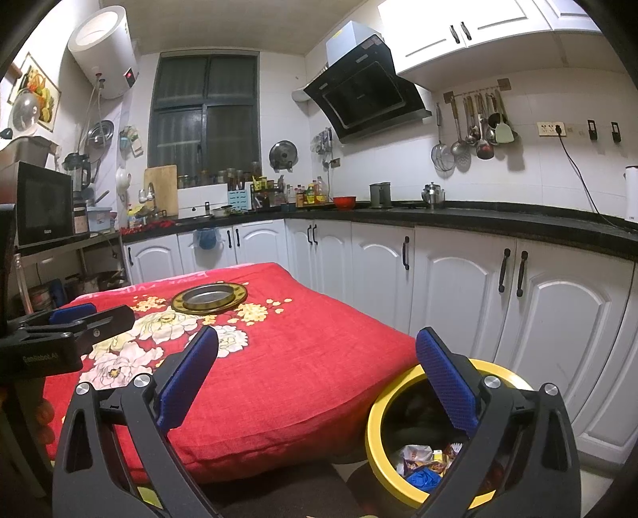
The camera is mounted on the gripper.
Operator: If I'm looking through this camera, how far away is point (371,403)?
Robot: About 28.9 cm.
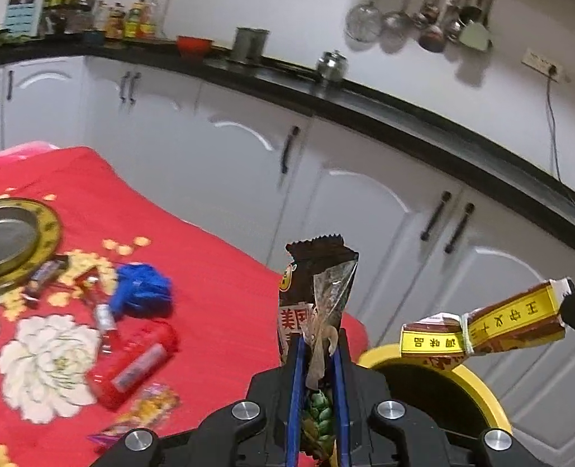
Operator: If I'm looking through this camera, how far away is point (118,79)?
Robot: About 116.9 cm.
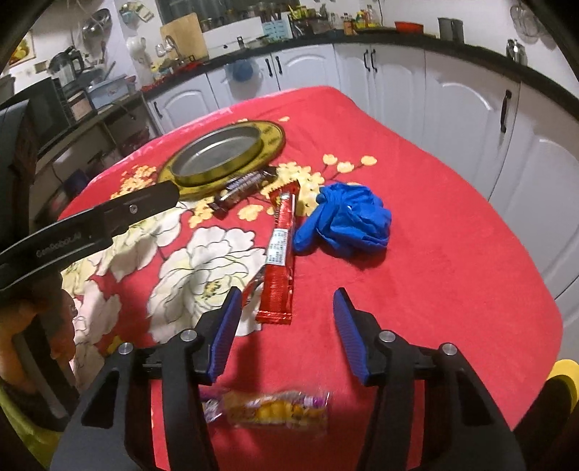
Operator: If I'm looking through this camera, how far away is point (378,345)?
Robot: About 7.1 cm.
